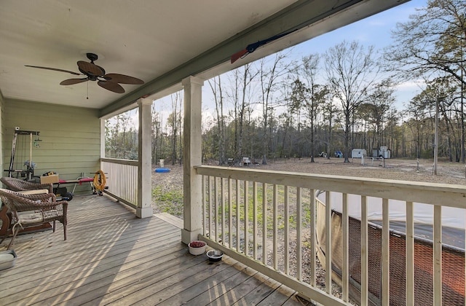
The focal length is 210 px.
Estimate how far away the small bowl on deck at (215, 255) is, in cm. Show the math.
Endpoints: (206, 255), (223, 255)
Real span ≈ 19.4 cm
Span in the image = 223 - 206 = 17 px
Depth = focal length * real span / span in the image = 210 * 19.4 / 17 = 239.6 cm
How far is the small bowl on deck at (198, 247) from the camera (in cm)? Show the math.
Endpoints: (188, 246), (206, 246)
Real span ≈ 22.4 cm
Span in the image = 206 - 188 = 18 px
Depth = focal length * real span / span in the image = 210 * 22.4 / 18 = 261.3 cm
